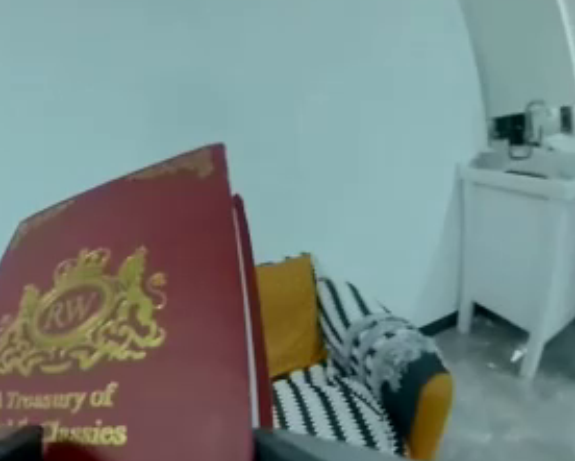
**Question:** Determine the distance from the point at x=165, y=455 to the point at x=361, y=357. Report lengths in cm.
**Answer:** I get 87 centimeters.

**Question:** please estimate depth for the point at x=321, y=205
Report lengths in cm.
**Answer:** The camera is 123 centimeters from the point at x=321, y=205.

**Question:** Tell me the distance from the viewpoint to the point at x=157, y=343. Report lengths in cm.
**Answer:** It's 10 centimeters away.

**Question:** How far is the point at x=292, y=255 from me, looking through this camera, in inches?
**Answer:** About 48 inches from the camera.

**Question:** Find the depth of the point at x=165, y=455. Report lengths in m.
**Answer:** The point at x=165, y=455 sits about 0.08 meters away.

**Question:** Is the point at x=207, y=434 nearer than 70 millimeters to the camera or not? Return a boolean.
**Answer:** False

